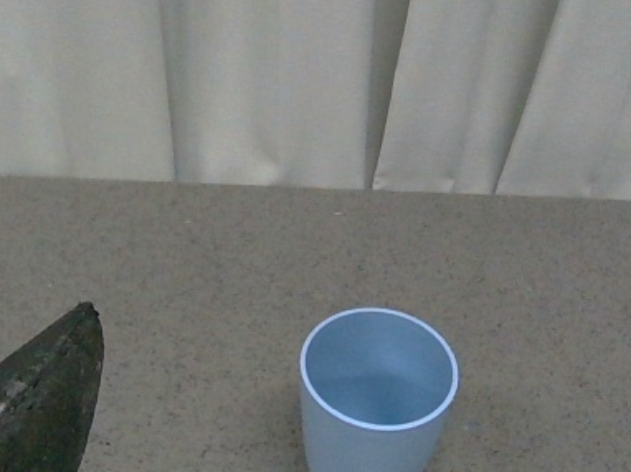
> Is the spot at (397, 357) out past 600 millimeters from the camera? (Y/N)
N.
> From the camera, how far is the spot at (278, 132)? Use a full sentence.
The depth of the spot at (278, 132) is 626 millimeters.
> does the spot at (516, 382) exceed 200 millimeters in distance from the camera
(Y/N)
Y.
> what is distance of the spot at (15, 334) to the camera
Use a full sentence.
Measured from the camera, the spot at (15, 334) is 475 millimeters away.
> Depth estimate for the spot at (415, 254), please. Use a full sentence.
The distance between the camera and the spot at (415, 254) comes out to 581 millimeters.
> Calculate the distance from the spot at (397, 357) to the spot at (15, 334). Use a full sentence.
From the spot at (397, 357) to the spot at (15, 334) it is 281 millimeters.
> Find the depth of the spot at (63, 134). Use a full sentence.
From where the picture was taken, the spot at (63, 134) is about 618 millimeters away.
